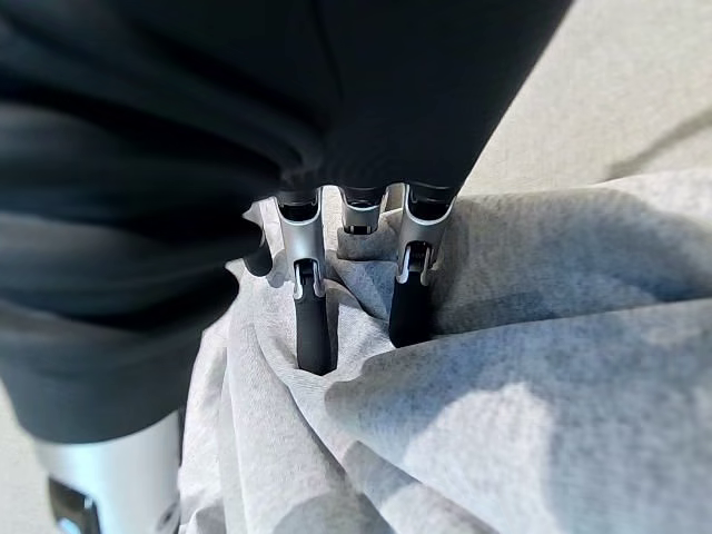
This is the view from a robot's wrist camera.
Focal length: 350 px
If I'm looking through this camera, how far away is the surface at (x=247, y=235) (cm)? Close to 7.2 centimetres.
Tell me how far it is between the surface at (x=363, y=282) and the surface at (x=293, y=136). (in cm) It comes to 8.2 centimetres.
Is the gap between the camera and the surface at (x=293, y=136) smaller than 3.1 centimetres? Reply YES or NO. NO
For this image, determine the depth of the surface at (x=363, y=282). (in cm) Maybe 14.2 centimetres.
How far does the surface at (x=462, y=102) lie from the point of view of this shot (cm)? About 6.6 centimetres.
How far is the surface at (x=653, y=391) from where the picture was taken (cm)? It's 8.3 centimetres away.
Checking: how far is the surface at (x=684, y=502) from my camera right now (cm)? I'd say 7.1 centimetres.
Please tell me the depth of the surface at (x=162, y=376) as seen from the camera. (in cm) The surface at (x=162, y=376) sits about 7.2 centimetres away.
